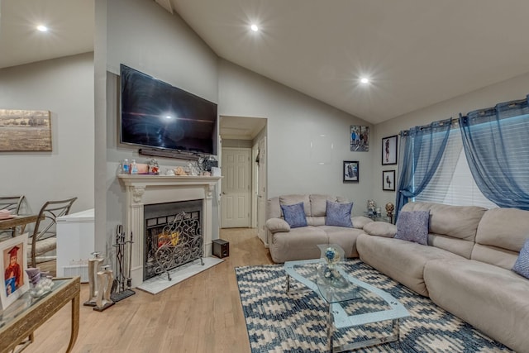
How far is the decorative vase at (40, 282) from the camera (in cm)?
115.6
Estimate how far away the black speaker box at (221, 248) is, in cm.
358.4
